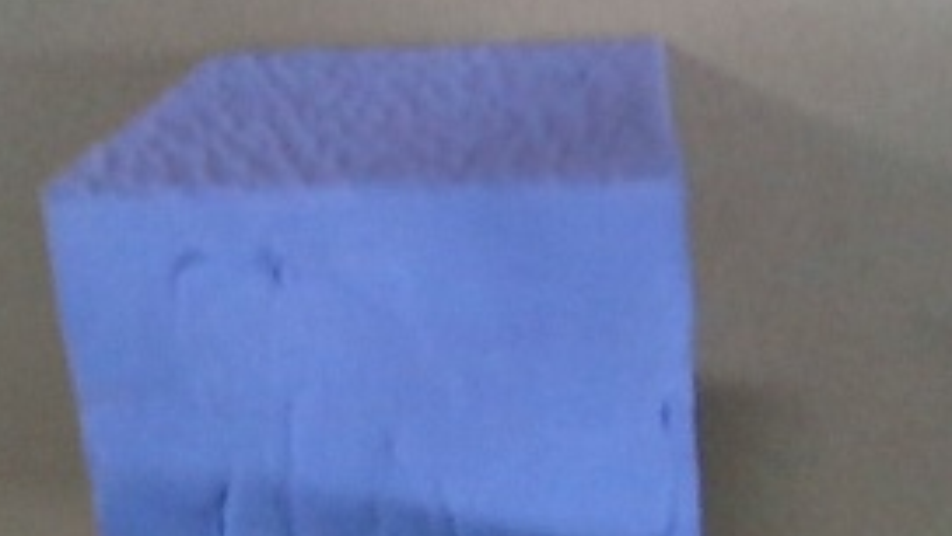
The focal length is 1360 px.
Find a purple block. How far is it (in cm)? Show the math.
Location: (376, 289)
Endpoints: (82, 427), (691, 406)
Span in the image = √((691 − 82)² + (427 − 406)²) = 609 px
True span ≈ 5.7 cm
Depth = focal length × true span ÷ span in the image = 1360 × 5.7 ÷ 609 = 12.7 cm
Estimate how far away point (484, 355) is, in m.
0.123
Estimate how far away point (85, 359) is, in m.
0.128
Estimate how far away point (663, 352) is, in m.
0.121
